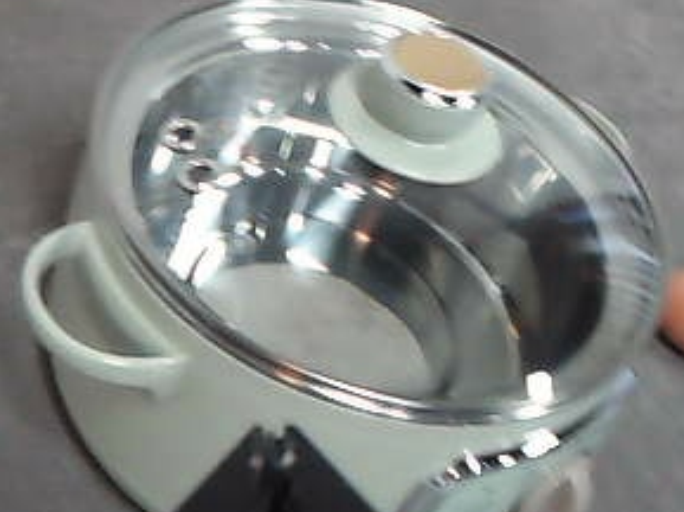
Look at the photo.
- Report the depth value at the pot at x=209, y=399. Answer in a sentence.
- I'd say 363 millimetres.
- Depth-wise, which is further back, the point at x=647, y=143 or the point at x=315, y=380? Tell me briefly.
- The point at x=647, y=143.
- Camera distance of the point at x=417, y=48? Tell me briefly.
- About 399 millimetres.
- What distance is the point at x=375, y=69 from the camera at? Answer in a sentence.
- The point at x=375, y=69 sits about 395 millimetres away.
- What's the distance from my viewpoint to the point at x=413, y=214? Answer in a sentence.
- Its depth is about 531 millimetres.
